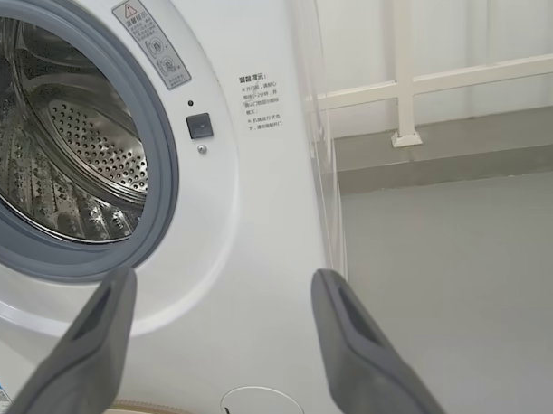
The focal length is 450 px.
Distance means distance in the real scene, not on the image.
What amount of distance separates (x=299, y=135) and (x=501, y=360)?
50.9 centimetres

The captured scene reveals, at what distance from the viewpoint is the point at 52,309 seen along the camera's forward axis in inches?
20.55

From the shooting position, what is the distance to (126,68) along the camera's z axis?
0.364 meters

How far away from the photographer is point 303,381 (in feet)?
1.678

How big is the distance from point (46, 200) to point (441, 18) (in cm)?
93.0

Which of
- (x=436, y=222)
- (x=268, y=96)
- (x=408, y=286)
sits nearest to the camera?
(x=268, y=96)

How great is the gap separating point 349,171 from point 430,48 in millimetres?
336

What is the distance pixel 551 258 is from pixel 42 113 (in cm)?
93.4

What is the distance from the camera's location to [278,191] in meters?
0.394

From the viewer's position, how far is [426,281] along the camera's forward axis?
2.800 ft

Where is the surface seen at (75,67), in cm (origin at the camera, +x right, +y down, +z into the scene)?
(-31.3, -21.8, 65.1)

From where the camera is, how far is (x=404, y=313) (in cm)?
78.9

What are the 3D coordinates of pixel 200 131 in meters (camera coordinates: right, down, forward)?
(-0.069, -0.067, 0.391)

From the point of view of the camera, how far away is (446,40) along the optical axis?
1.077m

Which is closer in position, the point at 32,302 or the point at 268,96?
the point at 268,96

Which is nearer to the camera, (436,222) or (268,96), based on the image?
(268,96)

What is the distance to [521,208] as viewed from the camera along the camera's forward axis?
3.304 ft

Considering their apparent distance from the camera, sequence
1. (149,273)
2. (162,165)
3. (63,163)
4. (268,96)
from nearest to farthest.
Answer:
(268,96) < (162,165) < (149,273) < (63,163)

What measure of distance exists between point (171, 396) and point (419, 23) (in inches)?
37.49

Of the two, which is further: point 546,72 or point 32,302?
point 546,72

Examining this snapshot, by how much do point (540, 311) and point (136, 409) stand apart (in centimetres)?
62.5

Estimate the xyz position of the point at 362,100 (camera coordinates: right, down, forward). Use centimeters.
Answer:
(20.1, -25.4, 110.5)

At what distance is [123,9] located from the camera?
34.3 centimetres
